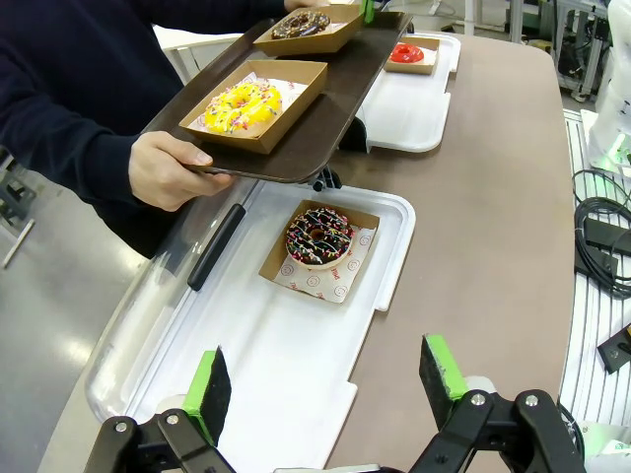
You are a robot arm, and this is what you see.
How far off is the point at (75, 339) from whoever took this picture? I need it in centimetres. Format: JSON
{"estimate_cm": 160.5}
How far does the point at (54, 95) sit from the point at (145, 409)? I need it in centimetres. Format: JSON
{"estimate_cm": 51.1}
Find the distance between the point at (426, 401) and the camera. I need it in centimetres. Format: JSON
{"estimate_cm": 38.5}
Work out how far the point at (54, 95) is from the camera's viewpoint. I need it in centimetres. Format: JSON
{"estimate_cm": 43.3}
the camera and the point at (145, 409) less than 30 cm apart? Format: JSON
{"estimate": false}
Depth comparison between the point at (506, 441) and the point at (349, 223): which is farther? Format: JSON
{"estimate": "point at (349, 223)"}
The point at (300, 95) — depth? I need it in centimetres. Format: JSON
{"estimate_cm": 36.1}
